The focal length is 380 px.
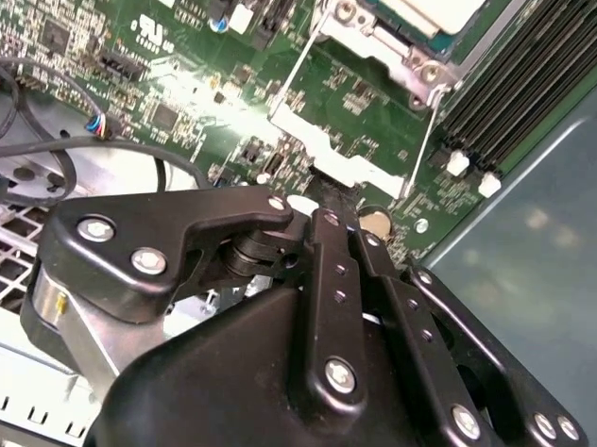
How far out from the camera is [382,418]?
6.7 cm

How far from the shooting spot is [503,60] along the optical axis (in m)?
0.164

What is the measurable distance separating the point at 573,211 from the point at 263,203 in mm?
167

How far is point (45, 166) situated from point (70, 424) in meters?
0.144

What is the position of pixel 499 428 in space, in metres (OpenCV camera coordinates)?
(0.045, 0.046, 0.084)

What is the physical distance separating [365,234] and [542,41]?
4.66 inches

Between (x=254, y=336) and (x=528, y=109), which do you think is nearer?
(x=254, y=336)

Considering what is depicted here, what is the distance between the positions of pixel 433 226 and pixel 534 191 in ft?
0.170

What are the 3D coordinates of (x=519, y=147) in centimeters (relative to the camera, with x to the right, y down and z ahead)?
(10.9, -3.7, 18.3)

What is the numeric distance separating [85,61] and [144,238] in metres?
0.146

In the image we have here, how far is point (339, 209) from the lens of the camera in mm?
143

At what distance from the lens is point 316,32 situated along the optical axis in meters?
0.157

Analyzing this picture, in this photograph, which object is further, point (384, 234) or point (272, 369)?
point (384, 234)

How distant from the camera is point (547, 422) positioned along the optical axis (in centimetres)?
8.2

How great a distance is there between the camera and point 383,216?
0.202 metres

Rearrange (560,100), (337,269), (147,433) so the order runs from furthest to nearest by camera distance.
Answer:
(560,100) > (337,269) > (147,433)

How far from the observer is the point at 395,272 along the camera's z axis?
0.383 feet

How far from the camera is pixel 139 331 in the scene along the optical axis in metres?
0.070

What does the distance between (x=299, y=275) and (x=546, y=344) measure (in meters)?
0.226

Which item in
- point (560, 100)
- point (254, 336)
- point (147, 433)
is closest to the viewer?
point (147, 433)

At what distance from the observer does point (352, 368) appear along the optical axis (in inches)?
2.56

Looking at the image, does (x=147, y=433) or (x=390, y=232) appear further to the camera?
(x=390, y=232)

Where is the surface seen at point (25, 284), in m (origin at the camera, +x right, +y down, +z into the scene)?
(-0.128, 0.029, 0.174)
